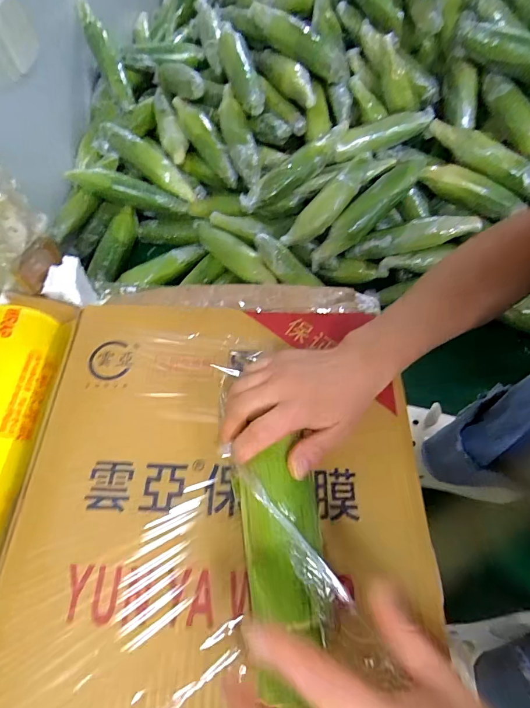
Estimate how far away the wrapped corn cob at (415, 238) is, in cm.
70.7
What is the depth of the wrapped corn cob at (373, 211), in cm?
71.9
